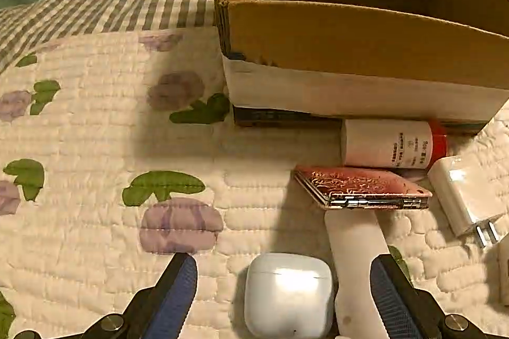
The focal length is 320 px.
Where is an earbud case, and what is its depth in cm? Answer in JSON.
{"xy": [287, 303], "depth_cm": 15.9}
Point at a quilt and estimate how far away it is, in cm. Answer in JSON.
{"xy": [84, 195], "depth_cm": 19.1}
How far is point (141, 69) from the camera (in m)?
0.259
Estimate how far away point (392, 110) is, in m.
0.213
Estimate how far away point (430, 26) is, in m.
0.151
